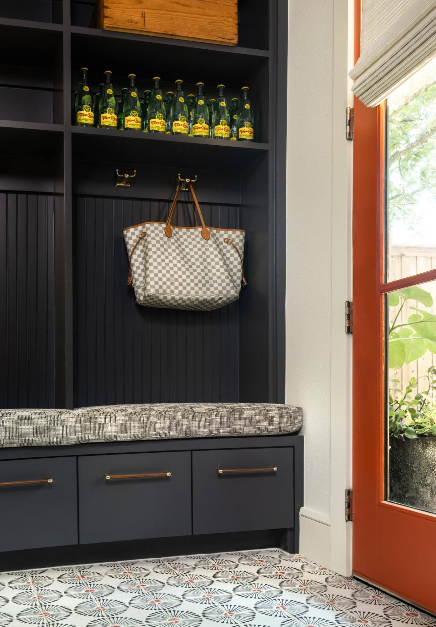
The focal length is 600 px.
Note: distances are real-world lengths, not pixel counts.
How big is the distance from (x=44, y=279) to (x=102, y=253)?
0.28m

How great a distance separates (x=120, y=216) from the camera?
268cm

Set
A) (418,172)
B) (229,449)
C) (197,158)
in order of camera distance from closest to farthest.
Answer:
1. (418,172)
2. (229,449)
3. (197,158)

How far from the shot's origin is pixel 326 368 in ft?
7.11

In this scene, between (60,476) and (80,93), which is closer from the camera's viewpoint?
(60,476)

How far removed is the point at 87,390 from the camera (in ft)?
8.63

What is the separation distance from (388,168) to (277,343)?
0.86 m

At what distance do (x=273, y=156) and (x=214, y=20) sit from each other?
59 cm

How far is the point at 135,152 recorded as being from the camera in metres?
2.52

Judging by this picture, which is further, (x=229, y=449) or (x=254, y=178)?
(x=254, y=178)

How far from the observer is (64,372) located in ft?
7.43

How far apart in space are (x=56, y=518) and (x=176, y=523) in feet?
1.37

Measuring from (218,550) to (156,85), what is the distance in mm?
1893

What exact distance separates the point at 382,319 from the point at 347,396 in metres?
0.30

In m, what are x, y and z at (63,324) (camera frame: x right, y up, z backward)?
(-0.59, -0.04, -2.28)

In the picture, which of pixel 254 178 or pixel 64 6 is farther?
pixel 254 178

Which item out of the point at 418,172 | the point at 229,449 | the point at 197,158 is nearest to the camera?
the point at 418,172

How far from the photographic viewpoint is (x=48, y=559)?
2.07 m

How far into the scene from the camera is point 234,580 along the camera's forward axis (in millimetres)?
1946

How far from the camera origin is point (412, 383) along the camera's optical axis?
178 cm

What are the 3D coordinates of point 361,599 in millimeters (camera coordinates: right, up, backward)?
(429, -858, -1790)

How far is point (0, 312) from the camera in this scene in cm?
254

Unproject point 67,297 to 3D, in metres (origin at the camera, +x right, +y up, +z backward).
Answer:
(-0.57, 0.06, -2.25)
